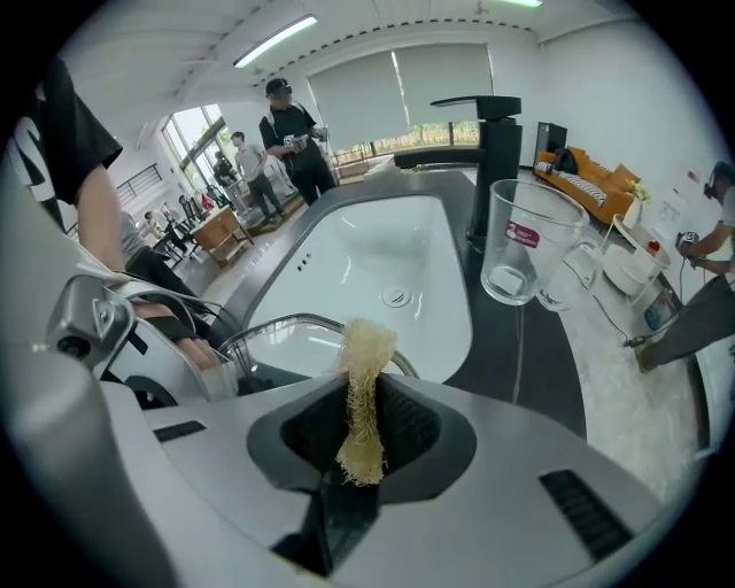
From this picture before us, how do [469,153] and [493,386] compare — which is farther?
[469,153]

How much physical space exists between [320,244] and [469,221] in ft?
1.056

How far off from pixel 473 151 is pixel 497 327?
7.42 inches

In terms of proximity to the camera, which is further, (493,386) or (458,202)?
(458,202)

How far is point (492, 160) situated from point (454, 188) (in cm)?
27.8

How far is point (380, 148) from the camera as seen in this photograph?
3.186 m

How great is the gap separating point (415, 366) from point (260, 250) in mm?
2871

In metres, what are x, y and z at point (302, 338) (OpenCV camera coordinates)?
(-0.073, 0.054, 0.185)

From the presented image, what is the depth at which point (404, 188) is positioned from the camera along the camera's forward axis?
438mm

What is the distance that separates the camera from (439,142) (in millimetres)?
2864

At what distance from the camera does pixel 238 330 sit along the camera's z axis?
0.230m

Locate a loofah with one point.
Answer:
(364,357)

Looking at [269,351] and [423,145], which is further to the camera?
[423,145]

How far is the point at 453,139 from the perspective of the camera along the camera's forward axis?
2682 mm

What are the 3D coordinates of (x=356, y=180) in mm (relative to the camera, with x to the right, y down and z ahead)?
(-222, -2199, 3133)

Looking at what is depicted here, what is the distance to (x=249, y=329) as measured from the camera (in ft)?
0.672

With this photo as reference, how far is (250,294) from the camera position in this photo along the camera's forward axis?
27.7cm

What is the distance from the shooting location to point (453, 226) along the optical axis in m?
0.263
